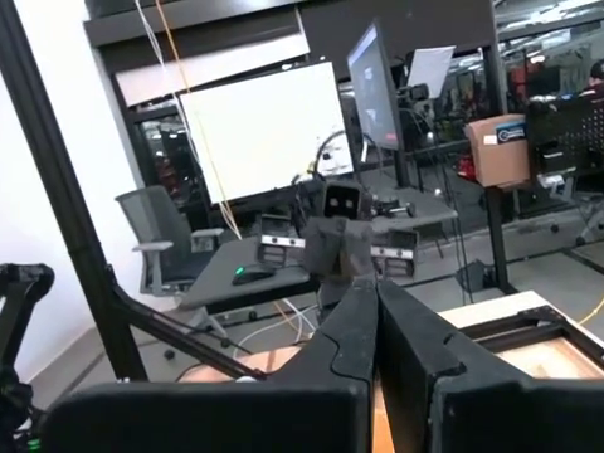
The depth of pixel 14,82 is 0.6 meters.
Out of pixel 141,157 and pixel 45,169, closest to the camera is pixel 45,169.
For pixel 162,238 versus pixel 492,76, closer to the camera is pixel 162,238.
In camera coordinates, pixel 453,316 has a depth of 0.8 meters.
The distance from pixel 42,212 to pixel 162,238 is 0.8 meters.
